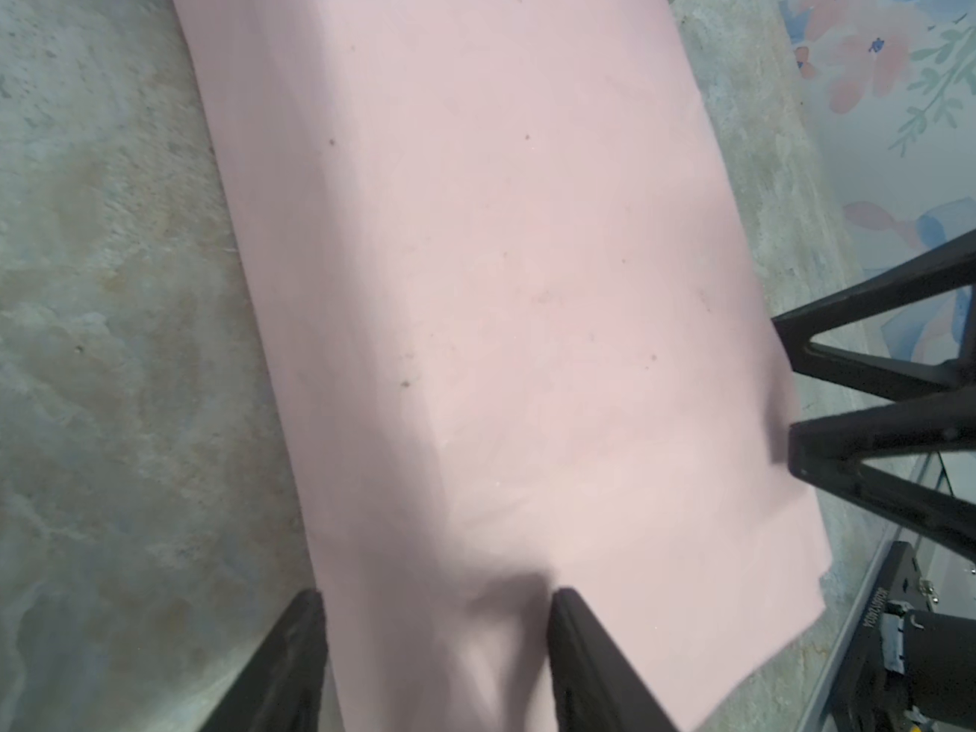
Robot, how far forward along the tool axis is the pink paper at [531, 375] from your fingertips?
approx. 0.025 meters
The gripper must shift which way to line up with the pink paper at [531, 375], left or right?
right
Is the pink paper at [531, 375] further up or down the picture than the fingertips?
up
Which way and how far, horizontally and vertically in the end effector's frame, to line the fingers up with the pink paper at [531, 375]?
right 0.019 meters / up 0.034 meters
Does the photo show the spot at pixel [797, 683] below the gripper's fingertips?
yes
